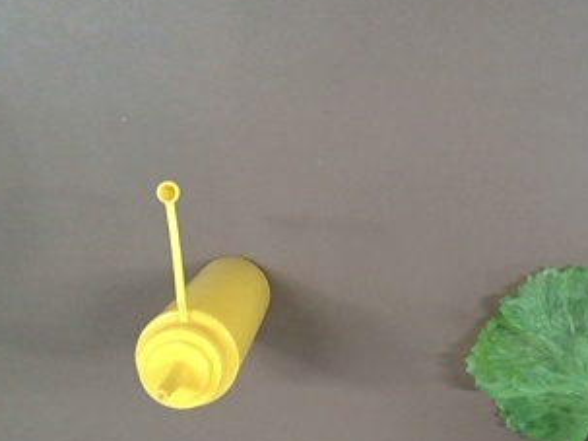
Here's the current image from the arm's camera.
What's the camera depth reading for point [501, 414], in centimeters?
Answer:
47.3 cm
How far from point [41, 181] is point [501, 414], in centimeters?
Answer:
32.8 cm
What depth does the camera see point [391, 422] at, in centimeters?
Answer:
48.6 cm
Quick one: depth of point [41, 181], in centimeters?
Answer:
49.2 cm
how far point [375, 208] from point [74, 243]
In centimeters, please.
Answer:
19.2 cm
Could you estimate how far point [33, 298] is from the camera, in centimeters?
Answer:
50.4 cm
